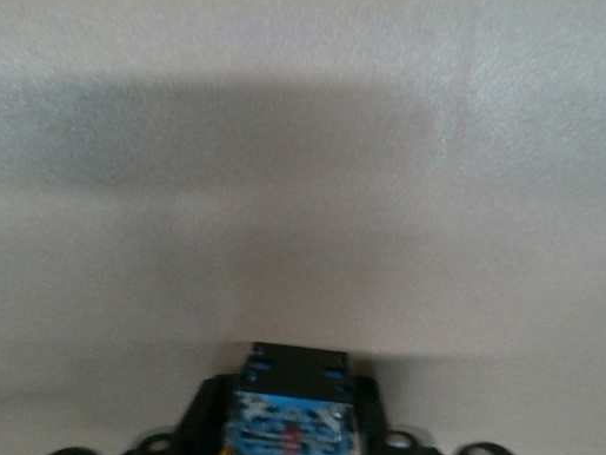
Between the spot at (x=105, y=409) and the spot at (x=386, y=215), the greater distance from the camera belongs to the spot at (x=105, y=409).
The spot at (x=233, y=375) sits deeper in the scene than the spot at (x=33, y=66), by 2.1cm.
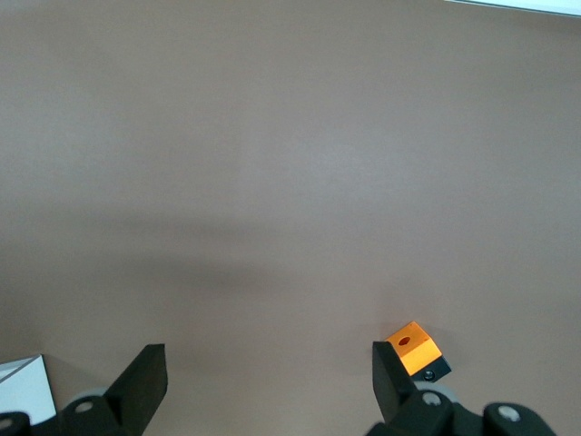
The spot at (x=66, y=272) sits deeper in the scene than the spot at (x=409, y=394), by 48.1cm.
